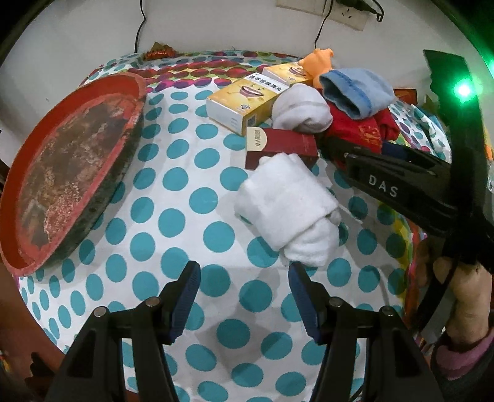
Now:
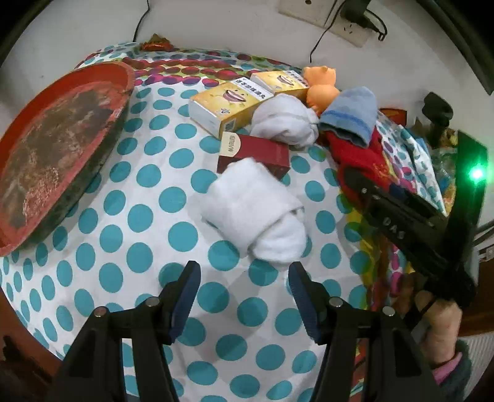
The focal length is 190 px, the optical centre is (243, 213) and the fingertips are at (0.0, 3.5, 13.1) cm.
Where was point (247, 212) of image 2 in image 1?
[284, 205]
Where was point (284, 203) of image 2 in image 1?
[322, 192]
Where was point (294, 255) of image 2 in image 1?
[333, 245]
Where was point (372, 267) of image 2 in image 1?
[407, 249]
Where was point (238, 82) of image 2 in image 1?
[251, 78]
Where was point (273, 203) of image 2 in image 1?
[310, 193]
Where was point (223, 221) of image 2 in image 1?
[259, 217]
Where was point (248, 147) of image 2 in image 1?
[275, 139]
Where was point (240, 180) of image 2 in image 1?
[273, 173]
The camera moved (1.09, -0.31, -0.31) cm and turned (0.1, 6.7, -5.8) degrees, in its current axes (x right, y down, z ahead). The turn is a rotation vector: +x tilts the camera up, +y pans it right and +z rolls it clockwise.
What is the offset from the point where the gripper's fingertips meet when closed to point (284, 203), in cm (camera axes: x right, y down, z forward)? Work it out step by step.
Same point in image 1: (322, 192)
Lens distortion: too large to triangulate
Estimated depth: about 12.7 cm
Right of the camera = (x - centre x) * depth / focal length = (284 - 243) * 12.7 / 190 = 2.7 cm
Down from the camera = (y - centre y) * depth / focal length = (203 - 213) * 12.7 / 190 = -0.7 cm
From the fingertips = (right, down, depth) - fingertips = (2.7, -0.7, 12.7) - (0.0, 3.5, 13.1) = (2.7, -4.2, -0.4) cm
Would the fingertips close on that exact spot? no
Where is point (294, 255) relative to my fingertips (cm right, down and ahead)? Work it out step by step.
Same point in image 1: (333, 245)
Lens distortion: too large to triangulate
Estimated depth: about 13.5 cm
Right of the camera: about 3.8 cm
Down from the camera: about 3.1 cm
From the fingertips = (right, down, depth) - fingertips = (3.8, 3.1, 13.5) - (0.0, 3.5, 13.1) = (3.8, -0.4, 0.4) cm
Would the fingertips close on that exact spot? maybe
